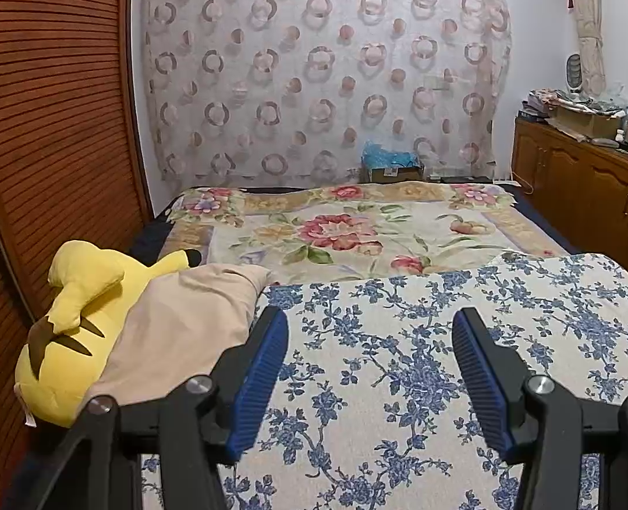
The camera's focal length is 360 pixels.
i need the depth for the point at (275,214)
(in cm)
138
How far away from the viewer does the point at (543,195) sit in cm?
181
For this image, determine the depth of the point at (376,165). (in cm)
201
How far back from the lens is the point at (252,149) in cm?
212
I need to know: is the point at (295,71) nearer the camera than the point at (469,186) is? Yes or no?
No
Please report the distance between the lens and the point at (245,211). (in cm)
139
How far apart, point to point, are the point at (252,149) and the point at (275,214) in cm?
91
